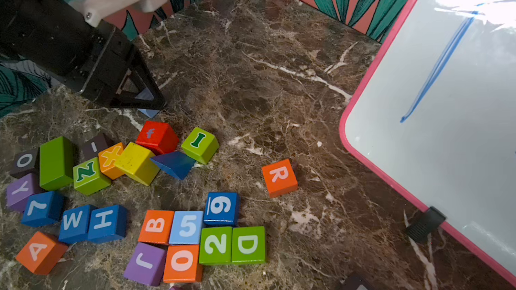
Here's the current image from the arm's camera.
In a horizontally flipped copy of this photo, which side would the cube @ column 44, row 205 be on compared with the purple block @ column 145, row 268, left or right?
Right.

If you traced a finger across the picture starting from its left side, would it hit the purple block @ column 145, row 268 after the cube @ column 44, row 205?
Yes.

